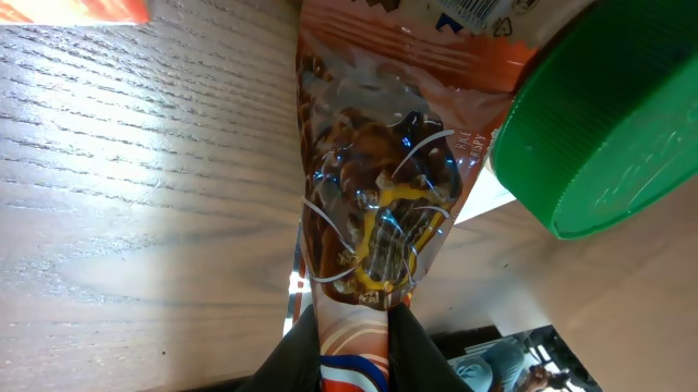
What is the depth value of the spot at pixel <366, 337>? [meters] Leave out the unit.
0.075
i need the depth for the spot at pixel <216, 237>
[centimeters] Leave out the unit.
16.7
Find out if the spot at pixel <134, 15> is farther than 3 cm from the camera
Yes.
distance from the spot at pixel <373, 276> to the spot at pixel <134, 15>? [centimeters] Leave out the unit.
7.3
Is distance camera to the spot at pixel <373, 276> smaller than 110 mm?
Yes.
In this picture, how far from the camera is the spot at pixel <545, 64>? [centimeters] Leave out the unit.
7.2
